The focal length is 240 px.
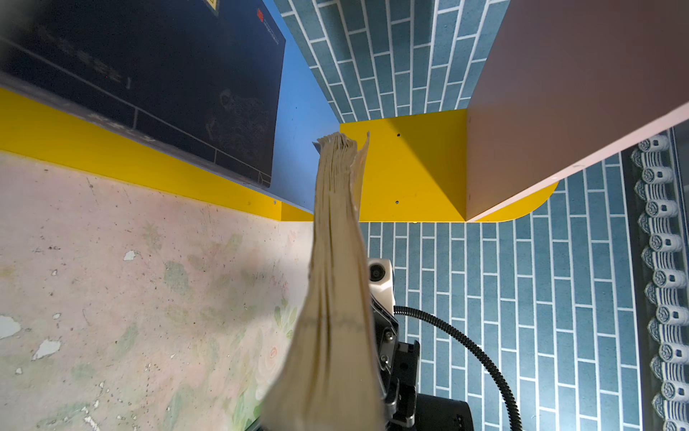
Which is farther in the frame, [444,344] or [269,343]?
[444,344]

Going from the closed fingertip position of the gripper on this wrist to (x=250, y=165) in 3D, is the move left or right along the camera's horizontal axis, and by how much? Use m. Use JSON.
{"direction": "left", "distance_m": 0.067}

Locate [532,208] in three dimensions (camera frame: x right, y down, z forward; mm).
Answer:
(340, -43, 415)

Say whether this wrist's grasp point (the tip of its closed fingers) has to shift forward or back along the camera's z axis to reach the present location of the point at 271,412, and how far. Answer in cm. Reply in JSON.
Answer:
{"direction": "back", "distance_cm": 2.6}

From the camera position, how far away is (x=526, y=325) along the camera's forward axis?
645 mm

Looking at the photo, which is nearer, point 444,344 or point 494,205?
point 494,205

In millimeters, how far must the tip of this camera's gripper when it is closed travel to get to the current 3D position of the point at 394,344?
114

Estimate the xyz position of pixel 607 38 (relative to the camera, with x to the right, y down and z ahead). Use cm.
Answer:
(15.2, -10.3, 13.6)

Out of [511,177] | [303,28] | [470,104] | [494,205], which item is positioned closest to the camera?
[511,177]

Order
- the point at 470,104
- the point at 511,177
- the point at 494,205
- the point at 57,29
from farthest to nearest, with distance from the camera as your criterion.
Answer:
the point at 470,104 > the point at 494,205 > the point at 511,177 > the point at 57,29

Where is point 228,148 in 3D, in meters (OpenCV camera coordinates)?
(-0.075, -0.057, 0.169)

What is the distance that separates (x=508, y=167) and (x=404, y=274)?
1.731 ft

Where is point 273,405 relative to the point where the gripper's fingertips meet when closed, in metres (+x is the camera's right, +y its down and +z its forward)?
(-0.017, -0.005, -0.024)

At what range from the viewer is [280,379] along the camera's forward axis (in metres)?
0.08

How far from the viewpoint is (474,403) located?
2.178ft

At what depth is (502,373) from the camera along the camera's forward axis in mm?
650

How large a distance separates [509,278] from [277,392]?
0.78m

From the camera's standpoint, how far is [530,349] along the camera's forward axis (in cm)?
63.7

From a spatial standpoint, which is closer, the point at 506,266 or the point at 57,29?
the point at 57,29

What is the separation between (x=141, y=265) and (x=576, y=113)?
41.3cm

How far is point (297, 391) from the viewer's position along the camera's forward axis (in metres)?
0.09

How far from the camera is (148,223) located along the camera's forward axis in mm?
285

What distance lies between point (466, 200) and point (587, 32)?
305mm

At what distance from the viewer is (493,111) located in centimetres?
31.4

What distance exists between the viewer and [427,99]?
2.152 feet

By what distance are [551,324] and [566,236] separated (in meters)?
0.22

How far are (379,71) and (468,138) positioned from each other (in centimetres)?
27.4
